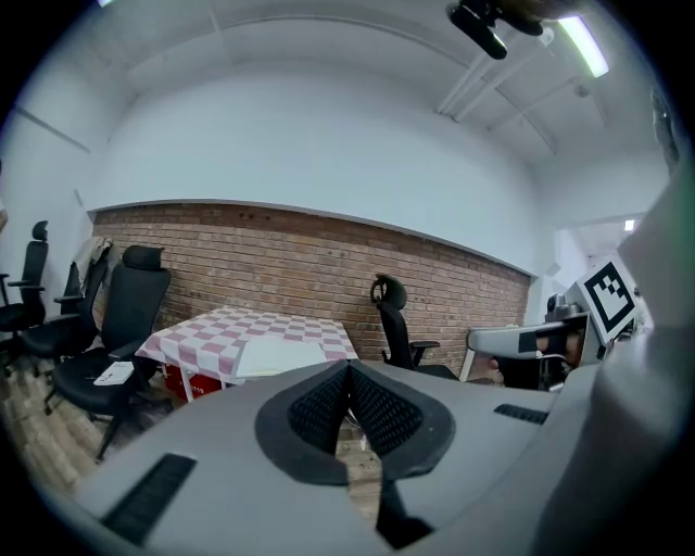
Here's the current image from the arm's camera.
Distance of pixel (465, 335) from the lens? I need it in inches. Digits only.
51.1
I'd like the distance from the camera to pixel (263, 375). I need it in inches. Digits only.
15.6
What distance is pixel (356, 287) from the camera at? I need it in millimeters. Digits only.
1106
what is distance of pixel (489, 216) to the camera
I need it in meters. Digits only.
1.163
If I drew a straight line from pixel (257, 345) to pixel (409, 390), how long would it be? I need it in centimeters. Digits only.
62.5
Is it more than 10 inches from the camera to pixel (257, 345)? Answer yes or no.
Yes
